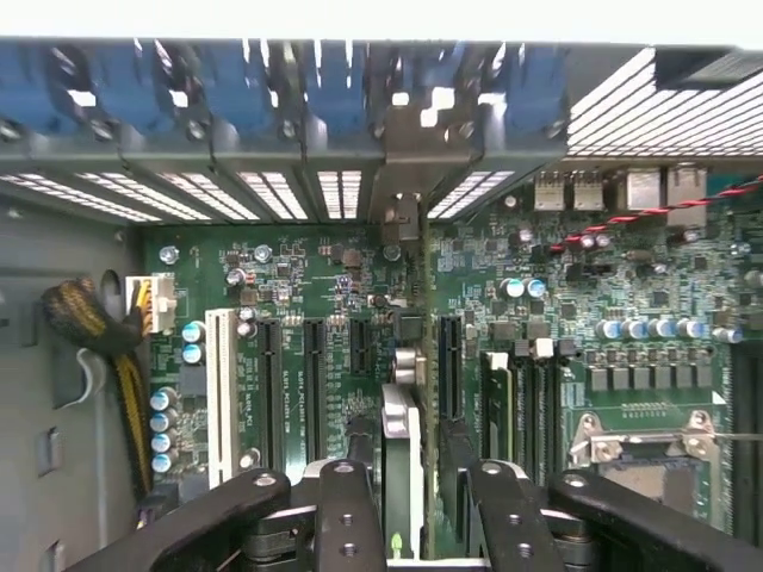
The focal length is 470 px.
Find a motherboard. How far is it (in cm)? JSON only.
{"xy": [574, 340], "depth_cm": 20.6}
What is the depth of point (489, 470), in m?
0.108
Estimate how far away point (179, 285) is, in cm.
21.1
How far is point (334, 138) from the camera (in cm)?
10.7
